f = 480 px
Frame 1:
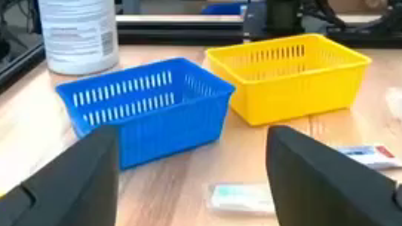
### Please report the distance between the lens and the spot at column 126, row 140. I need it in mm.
Roughly 428mm.

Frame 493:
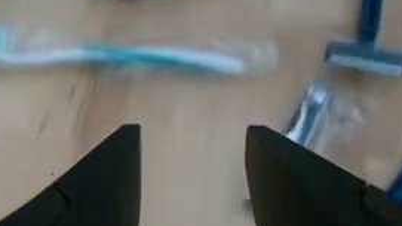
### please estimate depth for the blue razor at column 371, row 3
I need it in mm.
Roughly 278mm.

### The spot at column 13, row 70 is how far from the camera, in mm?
Roughly 253mm.

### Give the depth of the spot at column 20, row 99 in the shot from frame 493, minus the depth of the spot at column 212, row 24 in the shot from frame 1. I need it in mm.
-561mm.

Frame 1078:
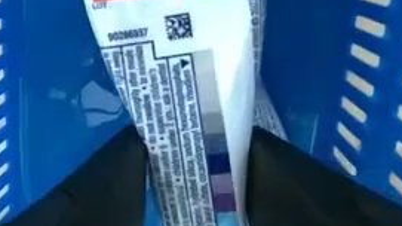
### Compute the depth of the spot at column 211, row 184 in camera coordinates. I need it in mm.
Roughly 98mm.

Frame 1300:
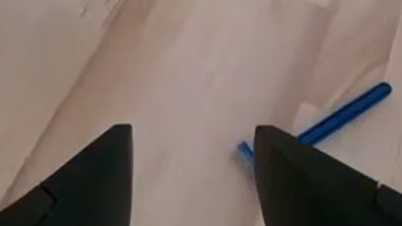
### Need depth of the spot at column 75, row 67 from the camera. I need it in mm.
Roughly 309mm.

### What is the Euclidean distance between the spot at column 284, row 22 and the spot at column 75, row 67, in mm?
Roughly 151mm.

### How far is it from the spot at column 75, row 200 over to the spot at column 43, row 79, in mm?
Roughly 250mm.

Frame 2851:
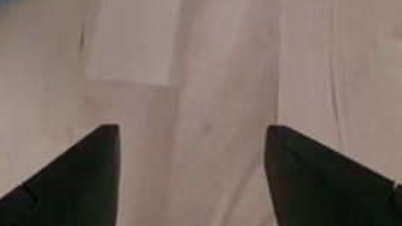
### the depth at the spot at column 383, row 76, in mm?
Roughly 234mm.

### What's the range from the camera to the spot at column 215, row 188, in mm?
Roughly 216mm.

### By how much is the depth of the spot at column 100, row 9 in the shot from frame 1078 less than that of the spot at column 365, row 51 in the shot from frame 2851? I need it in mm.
155mm.

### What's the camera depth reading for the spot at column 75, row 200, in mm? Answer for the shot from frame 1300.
Roughly 70mm.

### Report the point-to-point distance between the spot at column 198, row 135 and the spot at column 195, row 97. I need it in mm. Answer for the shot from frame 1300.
Roughly 26mm.

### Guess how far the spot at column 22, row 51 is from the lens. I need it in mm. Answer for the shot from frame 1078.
Roughly 131mm.

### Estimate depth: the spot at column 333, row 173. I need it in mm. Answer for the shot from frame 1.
Roughly 83mm.

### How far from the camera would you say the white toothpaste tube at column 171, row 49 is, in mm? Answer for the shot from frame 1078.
Roughly 88mm.

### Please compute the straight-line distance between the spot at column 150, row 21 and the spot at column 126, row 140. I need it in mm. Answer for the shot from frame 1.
Roughly 448mm.

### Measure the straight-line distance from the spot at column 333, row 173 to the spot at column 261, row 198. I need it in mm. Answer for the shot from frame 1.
Roughly 324mm.

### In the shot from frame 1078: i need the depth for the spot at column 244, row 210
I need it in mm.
Roughly 103mm.

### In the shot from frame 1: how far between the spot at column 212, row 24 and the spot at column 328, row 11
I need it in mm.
Roughly 185mm.

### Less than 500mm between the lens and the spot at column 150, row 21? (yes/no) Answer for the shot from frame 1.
No.

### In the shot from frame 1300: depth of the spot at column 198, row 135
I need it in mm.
Roughly 307mm.

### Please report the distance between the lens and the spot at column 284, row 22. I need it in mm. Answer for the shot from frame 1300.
Roughly 346mm.

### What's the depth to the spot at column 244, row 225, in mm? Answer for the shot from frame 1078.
Roughly 103mm.

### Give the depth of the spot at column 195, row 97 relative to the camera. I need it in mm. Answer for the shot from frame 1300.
Roughly 316mm.

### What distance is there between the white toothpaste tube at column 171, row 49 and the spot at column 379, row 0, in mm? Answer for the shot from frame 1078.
Roughly 54mm.

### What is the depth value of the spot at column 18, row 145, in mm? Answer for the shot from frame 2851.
Roughly 218mm.

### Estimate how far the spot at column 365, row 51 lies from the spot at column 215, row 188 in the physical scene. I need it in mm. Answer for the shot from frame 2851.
Roughly 98mm.

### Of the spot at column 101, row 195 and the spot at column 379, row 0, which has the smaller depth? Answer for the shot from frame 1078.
The spot at column 101, row 195.

